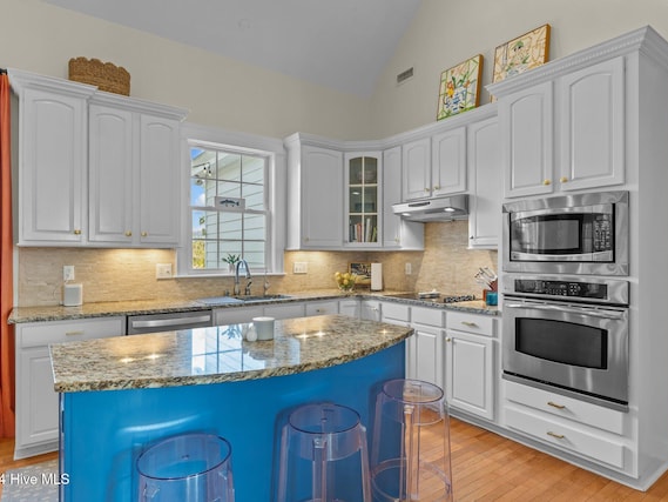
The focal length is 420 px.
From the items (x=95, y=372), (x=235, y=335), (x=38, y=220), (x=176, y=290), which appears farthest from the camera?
(x=176, y=290)

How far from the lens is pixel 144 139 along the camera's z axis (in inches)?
136

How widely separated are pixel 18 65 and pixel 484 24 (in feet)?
13.0

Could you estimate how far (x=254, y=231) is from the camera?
4.49 m

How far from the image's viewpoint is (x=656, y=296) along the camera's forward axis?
8.40ft

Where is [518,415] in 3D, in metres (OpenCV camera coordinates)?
(1.29, 1.15, 2.92)

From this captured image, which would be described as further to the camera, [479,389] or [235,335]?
[479,389]

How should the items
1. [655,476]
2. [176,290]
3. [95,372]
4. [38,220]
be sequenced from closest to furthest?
1. [95,372]
2. [655,476]
3. [38,220]
4. [176,290]

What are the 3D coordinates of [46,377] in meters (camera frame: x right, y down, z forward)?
(-1.91, 0.84, 2.80)

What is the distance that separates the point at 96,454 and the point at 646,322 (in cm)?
283

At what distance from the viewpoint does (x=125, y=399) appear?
4.55ft

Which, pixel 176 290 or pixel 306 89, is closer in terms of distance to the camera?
pixel 176 290

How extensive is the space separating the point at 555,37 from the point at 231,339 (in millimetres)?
3420

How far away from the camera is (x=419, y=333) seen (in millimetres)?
3653

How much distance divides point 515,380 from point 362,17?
12.6 feet

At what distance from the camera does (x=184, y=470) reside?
1.41 m

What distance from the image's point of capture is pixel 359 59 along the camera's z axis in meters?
4.89

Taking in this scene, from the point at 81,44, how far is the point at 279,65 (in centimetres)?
186

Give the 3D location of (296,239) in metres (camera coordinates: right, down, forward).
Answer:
(-0.39, -0.12, 4.40)

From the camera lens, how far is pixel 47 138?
9.84 ft

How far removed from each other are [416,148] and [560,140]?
1.61 meters

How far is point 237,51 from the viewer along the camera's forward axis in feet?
14.0

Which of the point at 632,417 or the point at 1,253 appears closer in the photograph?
the point at 632,417
